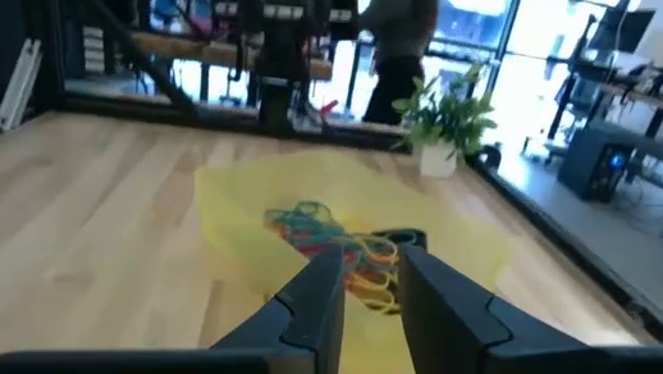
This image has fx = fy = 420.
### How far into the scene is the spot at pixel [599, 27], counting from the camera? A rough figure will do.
Maybe 364 centimetres.

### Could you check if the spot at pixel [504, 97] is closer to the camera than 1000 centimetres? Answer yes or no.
yes

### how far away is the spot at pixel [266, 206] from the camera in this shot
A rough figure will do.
It's roughly 47 centimetres from the lens.

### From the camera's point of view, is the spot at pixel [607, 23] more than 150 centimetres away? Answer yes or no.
yes

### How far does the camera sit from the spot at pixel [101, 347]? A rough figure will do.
Estimated at 27 centimetres.

